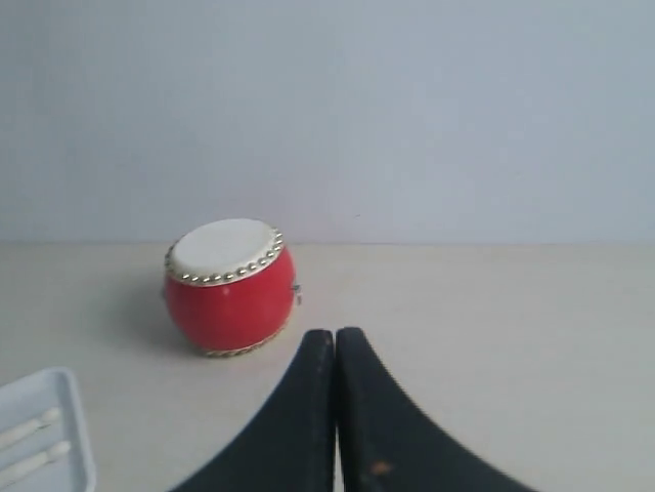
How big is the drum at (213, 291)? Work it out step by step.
Real size ≈ 13.3 cm
Edge pixels: (166, 303), (294, 271)
Size in pixels = √((294 − 166)² + (303 − 271)²) = 132 px
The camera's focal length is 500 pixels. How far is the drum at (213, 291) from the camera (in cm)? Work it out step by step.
Depth = focal length × real size / size in pixels = 500 × 13.3 / 132 = 50.4 cm
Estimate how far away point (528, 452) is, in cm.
39.7
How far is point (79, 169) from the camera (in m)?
0.718
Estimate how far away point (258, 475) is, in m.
0.064
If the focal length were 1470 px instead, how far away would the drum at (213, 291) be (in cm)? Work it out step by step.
Depth = focal length × real size / size in pixels = 1470 × 13.3 / 132 = 148.1 cm
